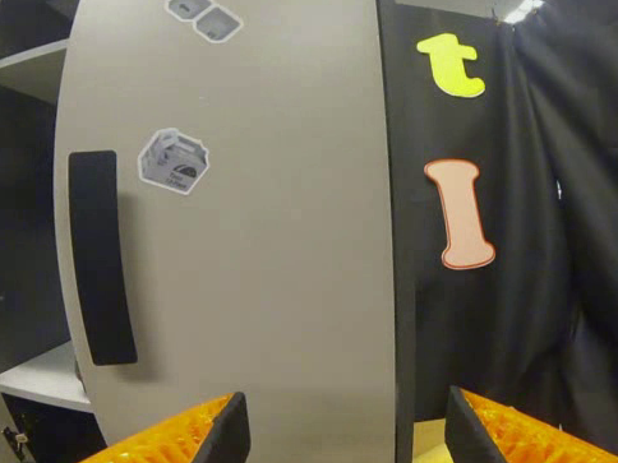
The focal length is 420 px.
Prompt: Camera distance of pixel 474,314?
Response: about 40.8 in

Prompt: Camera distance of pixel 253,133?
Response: about 12.6 in

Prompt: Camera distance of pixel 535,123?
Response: about 40.5 in

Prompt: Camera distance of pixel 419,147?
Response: about 40.9 in

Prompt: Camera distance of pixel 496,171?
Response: about 41.4 in

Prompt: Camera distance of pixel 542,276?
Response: about 38.9 in

